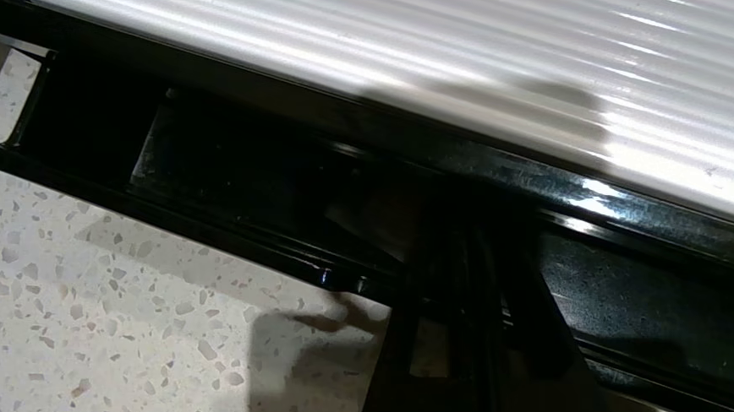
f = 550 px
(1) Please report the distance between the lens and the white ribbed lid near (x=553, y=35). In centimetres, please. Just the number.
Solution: 9.5
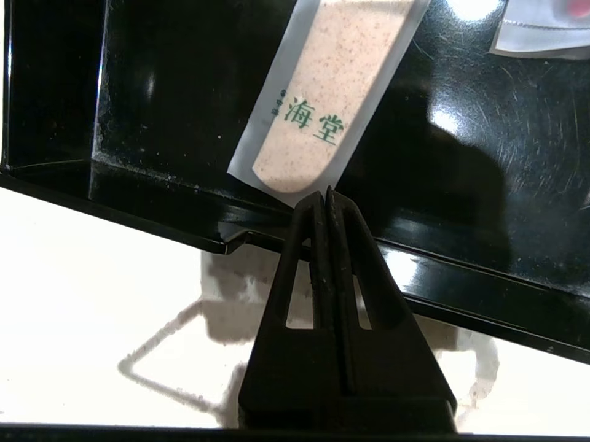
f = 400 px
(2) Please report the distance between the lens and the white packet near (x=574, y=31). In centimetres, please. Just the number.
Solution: 12.0
